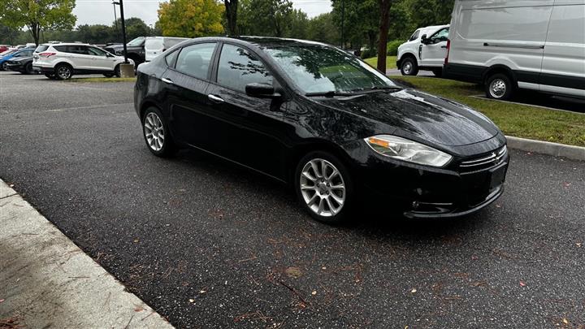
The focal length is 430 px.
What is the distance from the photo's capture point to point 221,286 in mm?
2816

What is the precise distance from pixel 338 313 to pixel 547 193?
10.4ft

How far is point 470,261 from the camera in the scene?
3170 millimetres

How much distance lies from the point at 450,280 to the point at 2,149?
6.07 metres

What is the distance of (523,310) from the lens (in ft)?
8.54

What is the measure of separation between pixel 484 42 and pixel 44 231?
9.90 meters

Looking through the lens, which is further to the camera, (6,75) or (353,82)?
(6,75)

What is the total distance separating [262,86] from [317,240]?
1.48 metres

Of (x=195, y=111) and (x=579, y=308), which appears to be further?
(x=195, y=111)

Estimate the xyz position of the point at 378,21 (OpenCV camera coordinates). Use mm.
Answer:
(10458, -17446, 52094)

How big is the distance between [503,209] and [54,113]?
341 inches

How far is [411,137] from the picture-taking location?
3277 millimetres

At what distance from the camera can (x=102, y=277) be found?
2.85 meters

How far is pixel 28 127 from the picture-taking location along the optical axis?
24.6 ft

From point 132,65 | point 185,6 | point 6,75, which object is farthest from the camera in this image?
point 185,6

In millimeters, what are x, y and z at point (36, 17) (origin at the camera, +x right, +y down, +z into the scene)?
(-23862, -13733, 39875)

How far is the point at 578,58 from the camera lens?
8422 millimetres

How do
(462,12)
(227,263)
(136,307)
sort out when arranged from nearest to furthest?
(136,307) < (227,263) < (462,12)

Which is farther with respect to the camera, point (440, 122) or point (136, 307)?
point (440, 122)

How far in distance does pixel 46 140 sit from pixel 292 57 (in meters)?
4.38

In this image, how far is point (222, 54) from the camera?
464 cm

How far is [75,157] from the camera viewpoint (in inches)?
222

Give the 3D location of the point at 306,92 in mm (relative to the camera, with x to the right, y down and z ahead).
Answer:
(130, -660, 3898)
